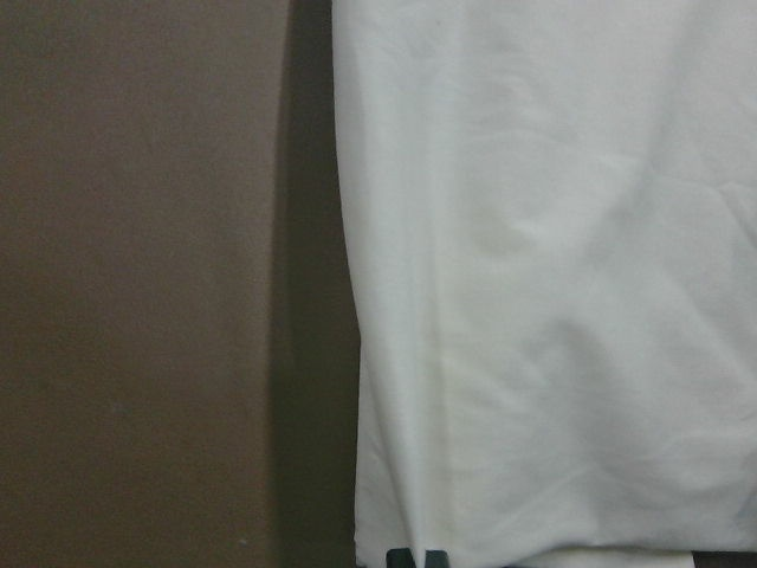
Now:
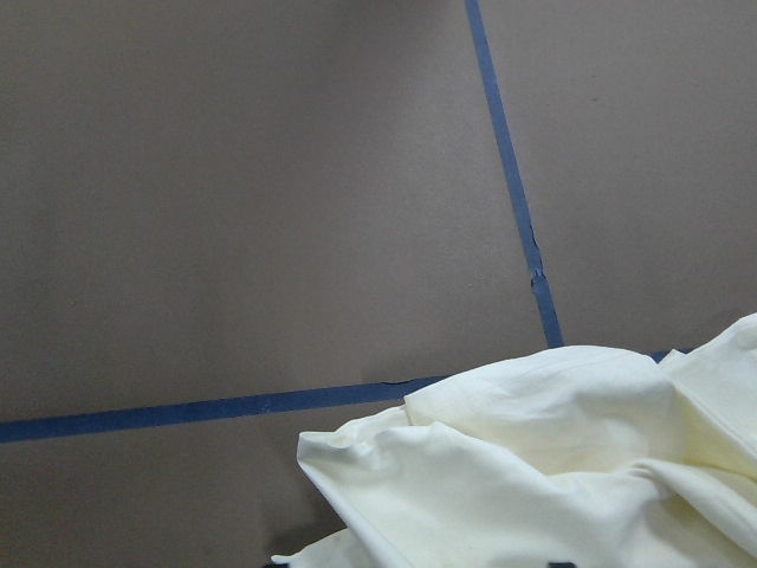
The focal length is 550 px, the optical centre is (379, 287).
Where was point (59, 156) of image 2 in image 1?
out of view
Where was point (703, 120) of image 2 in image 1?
out of view
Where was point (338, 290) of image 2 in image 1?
out of view
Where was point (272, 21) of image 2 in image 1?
out of view
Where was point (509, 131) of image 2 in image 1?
out of view
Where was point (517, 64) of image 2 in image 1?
out of view
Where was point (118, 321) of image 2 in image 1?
out of view
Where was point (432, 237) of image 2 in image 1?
out of view
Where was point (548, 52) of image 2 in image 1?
out of view
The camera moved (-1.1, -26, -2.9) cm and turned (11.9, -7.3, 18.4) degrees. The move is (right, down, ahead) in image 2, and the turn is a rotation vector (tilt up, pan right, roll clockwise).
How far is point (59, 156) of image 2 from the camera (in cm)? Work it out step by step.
In image 1: out of view, so can't triangulate
Depth by eye ≈ 32.7 cm
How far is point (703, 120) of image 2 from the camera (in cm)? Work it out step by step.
In image 1: out of view, so can't triangulate
Depth by eye ≈ 39.1 cm
